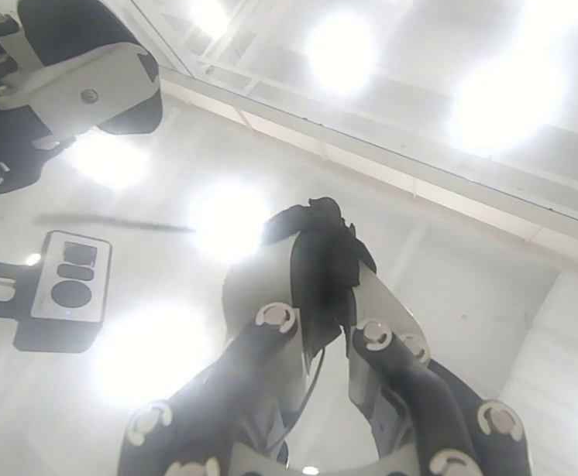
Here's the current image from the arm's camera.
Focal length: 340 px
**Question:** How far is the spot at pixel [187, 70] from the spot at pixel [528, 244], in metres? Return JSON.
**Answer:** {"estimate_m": 6.98}

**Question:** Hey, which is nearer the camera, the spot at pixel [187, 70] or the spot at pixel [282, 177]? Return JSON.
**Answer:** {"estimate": "spot at pixel [282, 177]"}

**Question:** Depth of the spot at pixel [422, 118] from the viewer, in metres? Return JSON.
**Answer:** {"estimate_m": 5.24}

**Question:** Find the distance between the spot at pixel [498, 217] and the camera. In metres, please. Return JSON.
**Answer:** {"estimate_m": 4.55}

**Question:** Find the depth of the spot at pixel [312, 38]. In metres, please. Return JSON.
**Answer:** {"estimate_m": 6.15}

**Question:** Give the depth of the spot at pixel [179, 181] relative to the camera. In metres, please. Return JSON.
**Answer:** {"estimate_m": 6.62}

